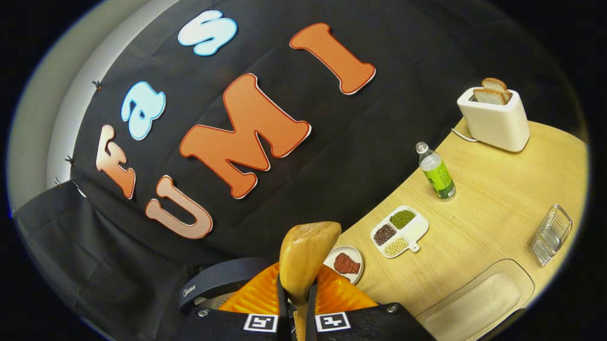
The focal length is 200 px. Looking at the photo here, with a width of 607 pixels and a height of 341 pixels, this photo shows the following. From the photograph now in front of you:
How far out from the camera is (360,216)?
0.747 meters

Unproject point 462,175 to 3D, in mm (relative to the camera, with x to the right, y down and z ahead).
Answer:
(483, 15, 448)

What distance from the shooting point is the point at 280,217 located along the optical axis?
73.1cm

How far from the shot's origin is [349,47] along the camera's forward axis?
53.4 cm

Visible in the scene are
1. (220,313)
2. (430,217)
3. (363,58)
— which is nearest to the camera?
(220,313)

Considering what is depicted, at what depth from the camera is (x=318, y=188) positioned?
69.3 centimetres

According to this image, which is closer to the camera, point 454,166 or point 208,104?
point 454,166

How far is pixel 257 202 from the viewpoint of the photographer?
0.708 meters

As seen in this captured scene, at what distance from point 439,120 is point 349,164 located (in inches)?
17.51

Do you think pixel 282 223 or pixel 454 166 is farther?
pixel 282 223

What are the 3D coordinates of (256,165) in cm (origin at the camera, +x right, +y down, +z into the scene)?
(-16.2, -1.8, 66.0)

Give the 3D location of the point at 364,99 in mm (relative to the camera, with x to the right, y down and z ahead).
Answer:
(208, -271, 597)

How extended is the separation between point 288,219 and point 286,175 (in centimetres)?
20.6

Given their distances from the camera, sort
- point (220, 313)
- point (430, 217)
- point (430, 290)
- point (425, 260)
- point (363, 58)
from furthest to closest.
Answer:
point (363, 58), point (430, 217), point (425, 260), point (430, 290), point (220, 313)

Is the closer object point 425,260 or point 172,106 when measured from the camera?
point 425,260

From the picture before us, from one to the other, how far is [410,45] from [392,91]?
269mm

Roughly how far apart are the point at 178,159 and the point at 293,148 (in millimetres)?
438

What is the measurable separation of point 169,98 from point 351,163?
0.727m

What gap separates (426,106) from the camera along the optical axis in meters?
0.611

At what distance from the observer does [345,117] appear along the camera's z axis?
2.018 ft

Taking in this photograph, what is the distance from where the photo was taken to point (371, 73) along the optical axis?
56.8 centimetres

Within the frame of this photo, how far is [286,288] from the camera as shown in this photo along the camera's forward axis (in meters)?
0.097

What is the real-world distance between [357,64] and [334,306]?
0.702 m
